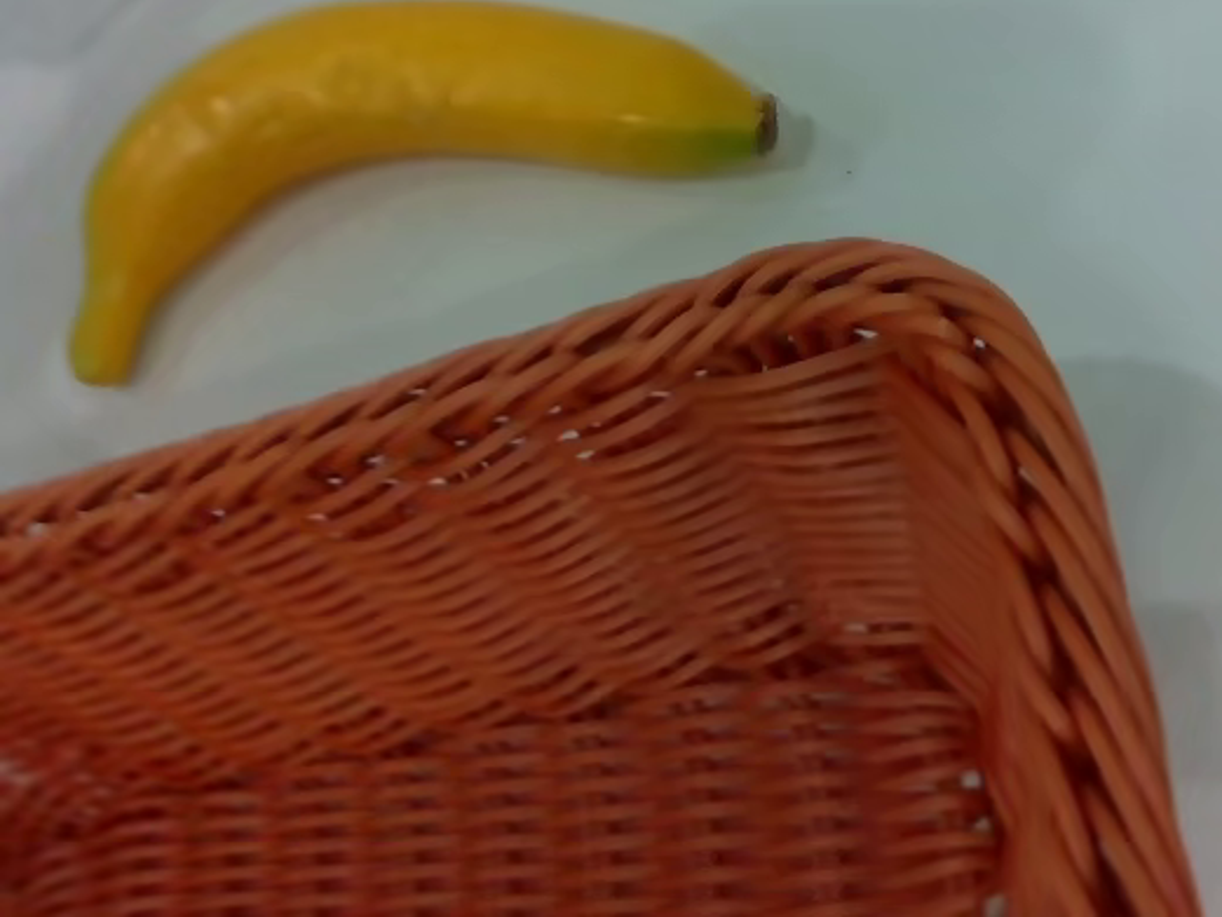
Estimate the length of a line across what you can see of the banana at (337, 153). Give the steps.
Real size ≈ 15.8 cm
Edges: (85, 241), (667, 38)
Size in pixels = √((667 - 85)² + (241 - 38)²) = 616 px
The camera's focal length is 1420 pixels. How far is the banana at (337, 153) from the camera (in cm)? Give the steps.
Distance from the camera = focal length · real size / size in pixels = 1420 · 15.8 / 616 = 36.4 cm
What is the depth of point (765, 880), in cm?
28.0
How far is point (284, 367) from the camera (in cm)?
36.5
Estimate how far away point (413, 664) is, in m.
0.293
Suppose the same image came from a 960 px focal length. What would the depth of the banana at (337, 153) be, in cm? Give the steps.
Distance from the camera = focal length · real size / size in pixels = 960 · 15.8 / 616 = 24.6 cm
